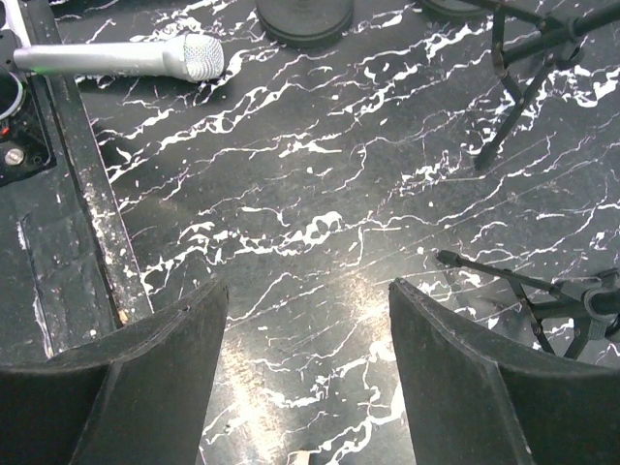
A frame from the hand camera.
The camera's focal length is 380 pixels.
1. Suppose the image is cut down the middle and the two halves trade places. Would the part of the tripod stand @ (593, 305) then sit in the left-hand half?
Yes.
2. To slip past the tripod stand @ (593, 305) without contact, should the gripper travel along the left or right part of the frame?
Left.
